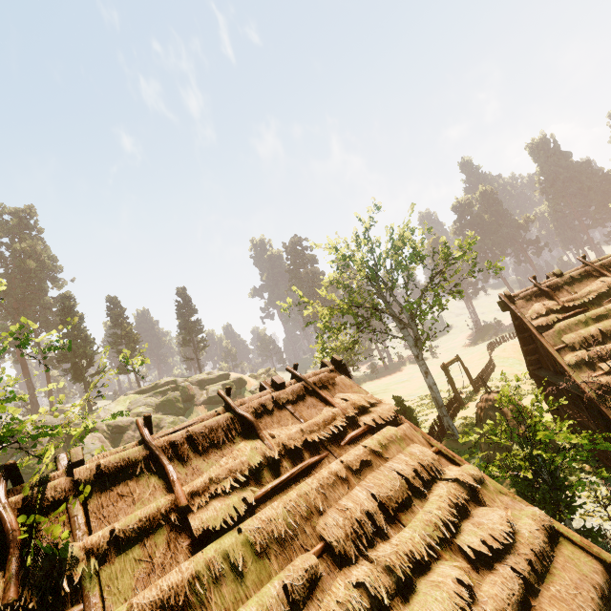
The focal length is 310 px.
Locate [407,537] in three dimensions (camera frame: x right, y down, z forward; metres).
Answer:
(1.56, 3.55, 4.69)

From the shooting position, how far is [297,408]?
719cm

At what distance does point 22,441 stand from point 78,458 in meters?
1.07

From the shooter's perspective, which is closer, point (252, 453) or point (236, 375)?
point (252, 453)

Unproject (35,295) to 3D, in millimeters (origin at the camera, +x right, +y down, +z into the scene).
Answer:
(-47341, -1760, 53625)

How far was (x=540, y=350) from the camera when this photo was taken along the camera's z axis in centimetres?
1456

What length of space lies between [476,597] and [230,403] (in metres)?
5.02

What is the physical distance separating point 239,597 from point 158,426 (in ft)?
127

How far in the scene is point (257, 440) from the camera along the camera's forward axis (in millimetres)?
6059

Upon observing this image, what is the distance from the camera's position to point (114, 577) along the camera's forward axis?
13.0ft

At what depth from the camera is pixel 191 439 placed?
5.98 m

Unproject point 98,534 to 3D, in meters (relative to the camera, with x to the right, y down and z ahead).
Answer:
(-2.86, 3.17, 4.23)

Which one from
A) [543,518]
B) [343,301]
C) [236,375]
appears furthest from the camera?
[236,375]

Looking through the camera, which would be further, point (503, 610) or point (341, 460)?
point (341, 460)

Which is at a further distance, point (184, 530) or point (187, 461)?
point (187, 461)

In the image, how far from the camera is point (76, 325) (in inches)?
1591

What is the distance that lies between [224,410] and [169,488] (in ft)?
6.13

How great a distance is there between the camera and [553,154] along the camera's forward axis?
79625 mm

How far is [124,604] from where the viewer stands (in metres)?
3.60

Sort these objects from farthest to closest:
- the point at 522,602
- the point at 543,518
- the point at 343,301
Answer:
the point at 343,301, the point at 543,518, the point at 522,602

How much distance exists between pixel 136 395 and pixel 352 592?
45.9 metres

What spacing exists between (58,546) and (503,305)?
16473 millimetres

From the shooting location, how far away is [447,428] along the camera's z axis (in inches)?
797
